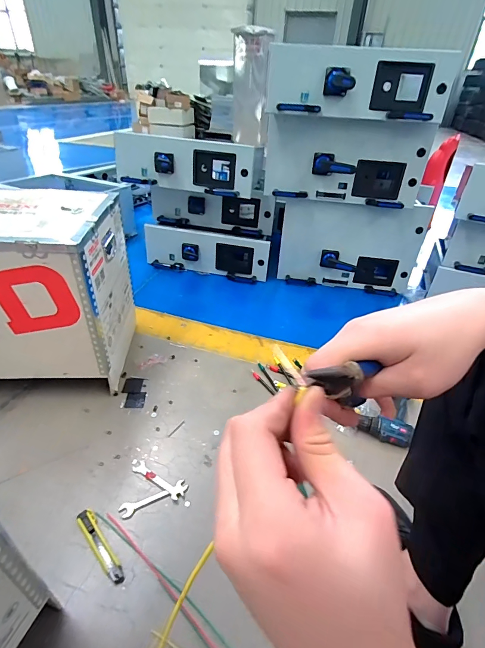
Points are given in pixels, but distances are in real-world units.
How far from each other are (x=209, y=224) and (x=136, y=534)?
128.5cm

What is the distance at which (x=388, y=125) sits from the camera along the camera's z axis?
114.2cm

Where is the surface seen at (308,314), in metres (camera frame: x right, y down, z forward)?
(0.307, -0.043, 1.567)

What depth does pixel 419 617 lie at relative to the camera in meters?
0.526

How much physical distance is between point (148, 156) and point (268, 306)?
807mm

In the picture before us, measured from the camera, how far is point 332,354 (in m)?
0.246

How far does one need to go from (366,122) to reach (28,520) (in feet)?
4.751

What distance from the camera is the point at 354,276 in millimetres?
1542

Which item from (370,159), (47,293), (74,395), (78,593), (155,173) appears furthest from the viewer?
(155,173)

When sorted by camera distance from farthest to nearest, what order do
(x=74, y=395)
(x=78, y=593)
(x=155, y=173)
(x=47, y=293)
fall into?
(x=155, y=173) → (x=74, y=395) → (x=47, y=293) → (x=78, y=593)

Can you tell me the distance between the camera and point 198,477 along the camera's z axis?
79.7 cm

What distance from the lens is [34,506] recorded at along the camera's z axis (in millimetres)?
710

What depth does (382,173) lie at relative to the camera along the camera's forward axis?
147.9cm

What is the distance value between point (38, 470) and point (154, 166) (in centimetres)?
115.7

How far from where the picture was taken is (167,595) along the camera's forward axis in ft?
2.010

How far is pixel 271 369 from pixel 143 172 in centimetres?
98.9

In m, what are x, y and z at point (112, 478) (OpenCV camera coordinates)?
(-0.299, 0.356, 0.781)

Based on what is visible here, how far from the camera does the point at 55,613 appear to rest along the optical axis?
23.02 inches

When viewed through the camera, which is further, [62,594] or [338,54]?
[338,54]

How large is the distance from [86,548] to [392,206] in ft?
4.602

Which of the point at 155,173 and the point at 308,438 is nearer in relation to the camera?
the point at 308,438

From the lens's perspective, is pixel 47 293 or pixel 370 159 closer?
pixel 47 293

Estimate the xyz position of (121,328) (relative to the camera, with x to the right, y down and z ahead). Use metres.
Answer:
(-0.362, 0.013, 1.018)
